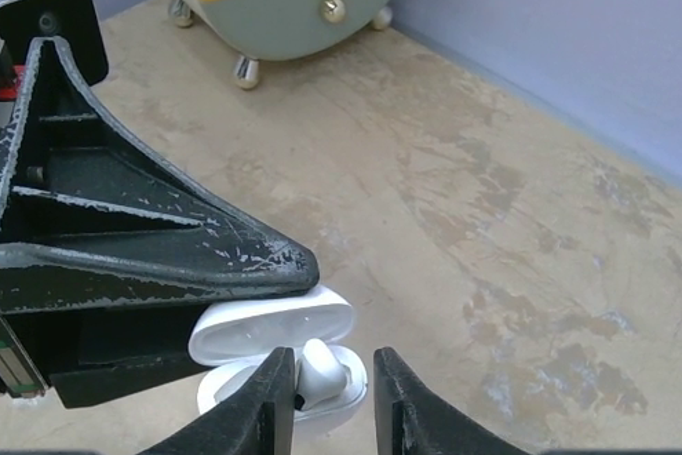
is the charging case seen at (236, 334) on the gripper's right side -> No.
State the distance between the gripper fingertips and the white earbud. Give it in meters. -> 0.007
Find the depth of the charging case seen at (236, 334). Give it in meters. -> 0.147
